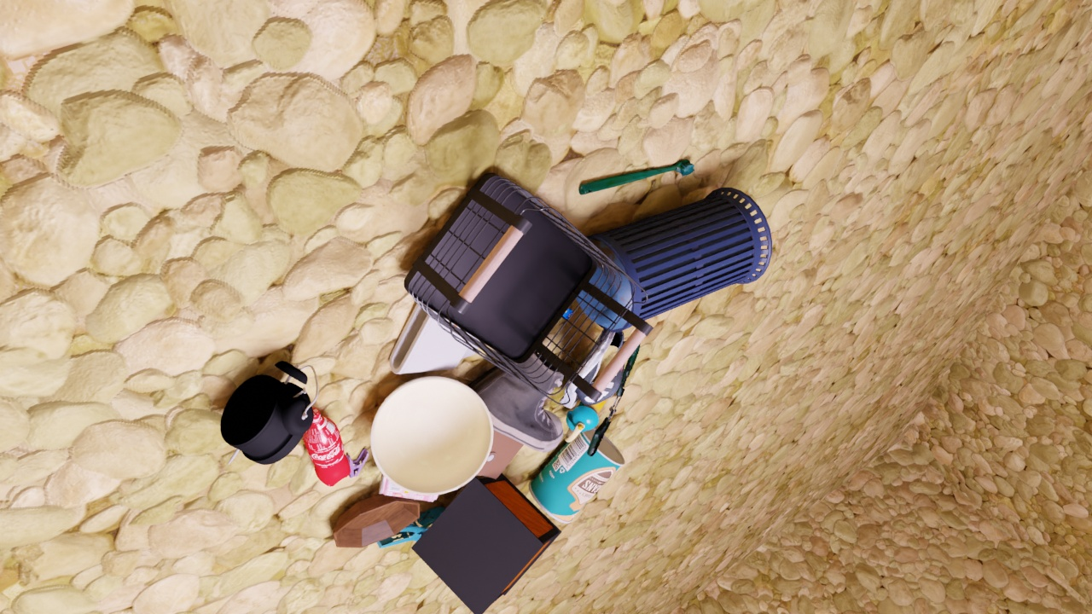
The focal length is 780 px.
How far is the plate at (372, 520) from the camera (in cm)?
111.5
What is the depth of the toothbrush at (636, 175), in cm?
98.7
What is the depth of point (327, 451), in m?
0.918
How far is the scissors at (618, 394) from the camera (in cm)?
128.4
